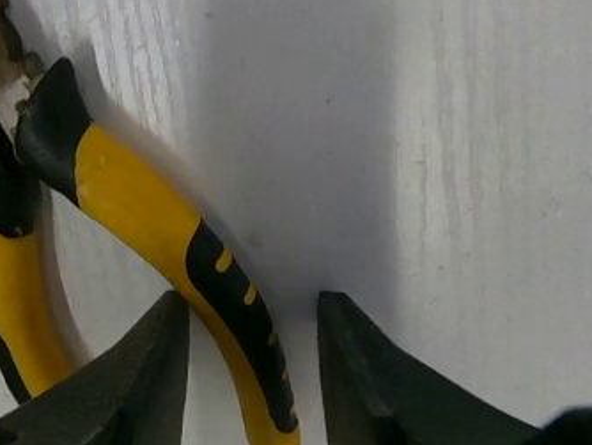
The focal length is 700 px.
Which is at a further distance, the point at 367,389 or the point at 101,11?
the point at 101,11

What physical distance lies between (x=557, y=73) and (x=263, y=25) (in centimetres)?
5.4

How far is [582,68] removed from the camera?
0.420ft

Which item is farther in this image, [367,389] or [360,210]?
[360,210]

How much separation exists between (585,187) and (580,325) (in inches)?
1.29

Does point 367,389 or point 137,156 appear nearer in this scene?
point 367,389

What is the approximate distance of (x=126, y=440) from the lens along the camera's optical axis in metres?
0.079

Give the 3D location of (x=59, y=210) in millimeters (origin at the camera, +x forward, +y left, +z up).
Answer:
(140, 48, 3)

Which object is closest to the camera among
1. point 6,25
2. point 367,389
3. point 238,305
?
point 367,389

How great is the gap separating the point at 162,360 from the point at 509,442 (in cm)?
5.4

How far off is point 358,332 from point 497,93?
5.2cm

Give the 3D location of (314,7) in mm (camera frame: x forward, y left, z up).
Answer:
(123, -3, 38)

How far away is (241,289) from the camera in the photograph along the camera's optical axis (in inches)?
5.50

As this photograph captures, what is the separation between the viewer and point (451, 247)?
0.474 feet

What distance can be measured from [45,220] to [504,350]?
0.102 metres

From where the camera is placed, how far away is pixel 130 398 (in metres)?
0.087

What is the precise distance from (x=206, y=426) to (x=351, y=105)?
0.084 meters

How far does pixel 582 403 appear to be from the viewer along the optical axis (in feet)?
0.534

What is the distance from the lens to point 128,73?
0.419 ft

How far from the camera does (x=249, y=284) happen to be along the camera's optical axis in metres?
0.142

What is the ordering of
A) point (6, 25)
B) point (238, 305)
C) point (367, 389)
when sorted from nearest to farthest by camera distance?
point (367, 389) < point (6, 25) < point (238, 305)

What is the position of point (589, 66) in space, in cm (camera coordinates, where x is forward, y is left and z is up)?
(12.8, -5.3, 2.8)

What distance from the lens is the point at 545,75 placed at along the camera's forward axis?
5.06 inches
